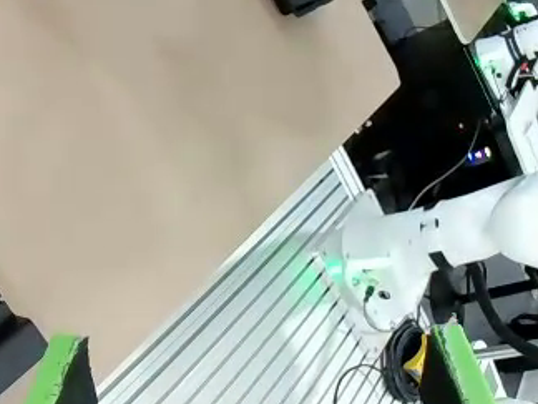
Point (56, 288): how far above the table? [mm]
0
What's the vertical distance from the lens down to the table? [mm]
473
